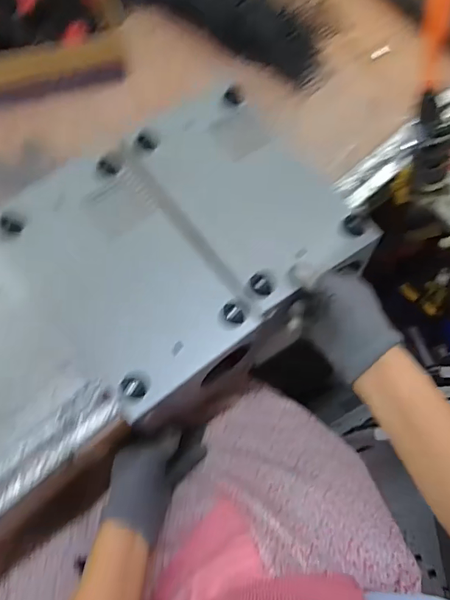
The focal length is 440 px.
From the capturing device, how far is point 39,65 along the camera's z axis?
540 millimetres

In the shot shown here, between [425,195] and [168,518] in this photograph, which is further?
[425,195]

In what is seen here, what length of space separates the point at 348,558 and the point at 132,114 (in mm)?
565

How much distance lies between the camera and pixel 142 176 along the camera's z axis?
1.656ft

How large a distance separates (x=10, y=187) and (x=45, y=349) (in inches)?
7.96

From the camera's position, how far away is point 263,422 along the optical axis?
0.548 metres

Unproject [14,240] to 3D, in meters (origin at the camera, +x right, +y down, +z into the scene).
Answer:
(-0.216, -0.059, 0.469)

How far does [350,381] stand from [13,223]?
1.227 feet

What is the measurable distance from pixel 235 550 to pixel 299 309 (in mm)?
252

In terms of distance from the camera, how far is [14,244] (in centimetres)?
46.8

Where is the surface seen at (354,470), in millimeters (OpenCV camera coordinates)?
(154, 203, 505)

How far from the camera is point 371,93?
1.919 ft

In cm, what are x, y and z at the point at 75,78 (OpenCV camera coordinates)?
(-17.7, -26.0, 55.5)

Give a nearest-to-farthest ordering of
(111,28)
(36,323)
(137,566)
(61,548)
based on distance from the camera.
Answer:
(137,566) → (36,323) → (61,548) → (111,28)

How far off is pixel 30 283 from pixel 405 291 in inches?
24.96

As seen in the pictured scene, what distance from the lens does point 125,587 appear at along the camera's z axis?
0.382 metres

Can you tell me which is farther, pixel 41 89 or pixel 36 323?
pixel 41 89

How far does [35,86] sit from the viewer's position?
1.773 feet

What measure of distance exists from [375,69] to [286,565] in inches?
23.54

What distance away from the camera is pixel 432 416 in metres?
0.361

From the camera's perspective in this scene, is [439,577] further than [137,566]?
Yes

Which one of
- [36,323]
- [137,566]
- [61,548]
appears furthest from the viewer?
[61,548]

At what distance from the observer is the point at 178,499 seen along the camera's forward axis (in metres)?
0.482
